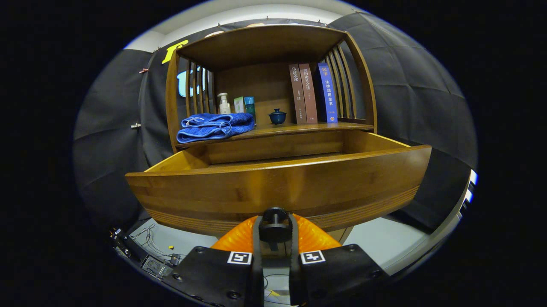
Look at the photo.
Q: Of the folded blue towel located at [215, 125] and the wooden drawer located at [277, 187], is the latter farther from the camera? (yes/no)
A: No
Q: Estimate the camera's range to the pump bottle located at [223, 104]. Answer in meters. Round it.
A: Close to 0.49 meters.
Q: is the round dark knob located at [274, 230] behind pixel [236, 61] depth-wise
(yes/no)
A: No
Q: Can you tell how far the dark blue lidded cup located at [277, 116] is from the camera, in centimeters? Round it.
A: 50 centimeters.
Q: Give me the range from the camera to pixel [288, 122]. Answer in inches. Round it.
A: 23 inches, roughly.
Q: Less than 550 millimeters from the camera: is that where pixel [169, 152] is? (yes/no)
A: No
